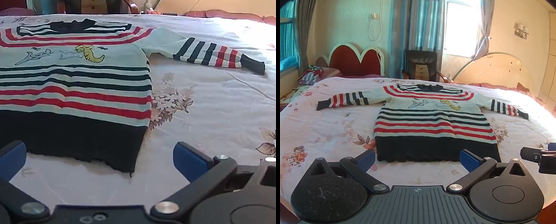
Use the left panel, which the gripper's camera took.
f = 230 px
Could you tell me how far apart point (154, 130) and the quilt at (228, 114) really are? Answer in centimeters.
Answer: roughly 15.7 cm
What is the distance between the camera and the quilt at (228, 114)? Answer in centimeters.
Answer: roughly 42.4 cm
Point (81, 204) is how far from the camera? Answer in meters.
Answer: roughly 0.270 m
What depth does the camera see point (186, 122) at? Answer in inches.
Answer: roughly 15.8 in
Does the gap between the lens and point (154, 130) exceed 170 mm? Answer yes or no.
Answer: yes
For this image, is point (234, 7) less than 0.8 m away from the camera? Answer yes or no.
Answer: no
